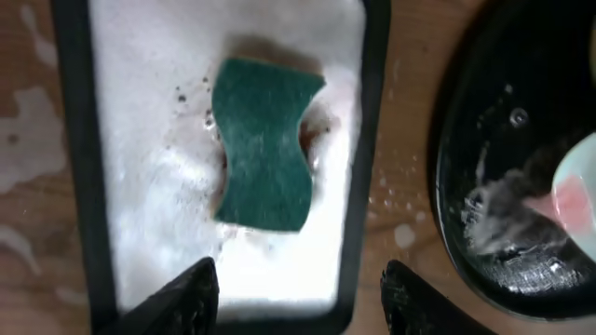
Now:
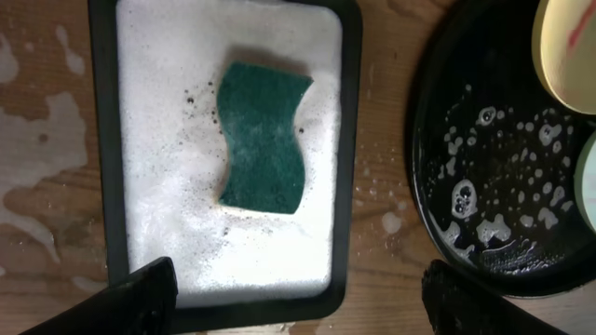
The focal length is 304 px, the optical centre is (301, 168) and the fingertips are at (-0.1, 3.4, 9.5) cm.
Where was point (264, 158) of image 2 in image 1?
[266, 172]
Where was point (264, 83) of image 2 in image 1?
[266, 84]
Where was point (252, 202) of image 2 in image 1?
[253, 219]
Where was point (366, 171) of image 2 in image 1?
[382, 181]
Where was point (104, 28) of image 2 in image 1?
[72, 15]
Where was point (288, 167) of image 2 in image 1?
[293, 181]
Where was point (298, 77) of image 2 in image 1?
[308, 77]
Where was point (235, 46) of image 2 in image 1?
[234, 35]
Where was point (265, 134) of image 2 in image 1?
[268, 145]
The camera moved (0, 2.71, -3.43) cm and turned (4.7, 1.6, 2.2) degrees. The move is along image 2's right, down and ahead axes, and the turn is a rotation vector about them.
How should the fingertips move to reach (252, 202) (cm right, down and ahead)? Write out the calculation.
In image 1: (253, 219)
Lens distortion: small
Corrected for the turn = (253, 219) rotated by (-4.7, -1.6, -2.2) degrees = (246, 247)
Parallax in y = 247 - 202 = 45 px
Pixels from centre = 247 - 168 = 79 px
Depth = (focal length * move down - pixels from centre * move ahead) / parallax = (304 * 2.71 - 79 * (-3.43)) / 45 = (823.84 - (-270.97)) / 45 = 1094.81 / 45 = 24.3 cm
Right of the camera = (x - centre x) * depth / focal length = (252 - 301) * 24.3 / 304 = -3.9 cm
Down from the camera = (y - centre y) * depth / focal length = (202 - 168) * 24.3 / 304 = 2.7 cm
Offset = (right, down, depth) - fingertips = (-3.9, 2.7, 24.3) - (-0.1, 3.4, 9.5) = (-3.8, -0.7, 14.8) cm
Between the fingers? no
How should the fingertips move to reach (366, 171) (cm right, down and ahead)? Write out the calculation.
In image 1: (382, 181)
Lens distortion: small
Corrected for the turn = (382, 181) rotated by (-4.7, -1.6, -2.2) degrees = (374, 203)
Parallax in y = 203 - 171 = 32 px
Pixels from centre = 203 - 168 = 35 px
Depth = (focal length * move down - pixels from centre * move ahead) / parallax = (304 * 2.71 - 35 * (-3.43)) / 32 = (823.84 - (-120.05)) / 32 = 943.89 / 32 = 29.5 cm
Right of the camera = (x - centre x) * depth / focal length = (366 - 301) * 29.5 / 304 = 6.3 cm
Down from the camera = (y - centre y) * depth / focal length = (171 - 168) * 29.5 / 304 = 0.3 cm
Offset = (right, down, depth) - fingertips = (6.3, 0.3, 29.5) - (-0.1, 3.4, 9.5) = (6.4, -3.1, 20.0) cm
Between the fingers? no
